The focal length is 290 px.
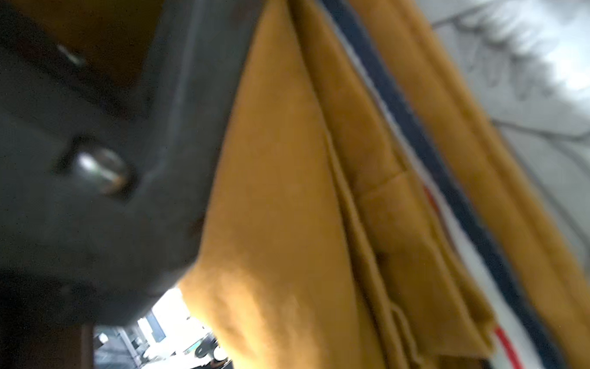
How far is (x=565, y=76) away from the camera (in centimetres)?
3.8

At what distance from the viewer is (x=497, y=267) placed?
5.0 cm

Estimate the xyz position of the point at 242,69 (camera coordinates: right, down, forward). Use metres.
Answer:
(-0.009, -0.019, 0.055)

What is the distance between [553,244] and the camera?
1.77 inches

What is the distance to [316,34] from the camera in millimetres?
62

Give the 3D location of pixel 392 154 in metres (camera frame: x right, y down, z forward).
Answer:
(0.020, -0.006, 0.056)

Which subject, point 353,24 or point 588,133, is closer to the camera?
point 588,133

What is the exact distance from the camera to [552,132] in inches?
1.64

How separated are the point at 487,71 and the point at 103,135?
0.060 metres

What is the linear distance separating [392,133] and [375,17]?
0.067 ft

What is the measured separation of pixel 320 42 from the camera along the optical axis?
6.1 cm

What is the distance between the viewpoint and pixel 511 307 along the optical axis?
0.050 meters

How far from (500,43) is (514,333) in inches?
1.93

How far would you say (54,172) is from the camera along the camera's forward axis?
0.043m

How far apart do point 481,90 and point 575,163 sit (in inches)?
0.71

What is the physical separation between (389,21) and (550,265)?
0.165ft

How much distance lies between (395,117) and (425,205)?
1.7cm

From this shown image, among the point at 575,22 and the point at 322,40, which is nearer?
the point at 575,22

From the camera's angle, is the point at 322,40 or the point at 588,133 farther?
the point at 322,40

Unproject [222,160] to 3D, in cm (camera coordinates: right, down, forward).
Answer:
(-1.3, -0.4, 5.5)

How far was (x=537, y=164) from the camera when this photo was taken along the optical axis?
0.147ft
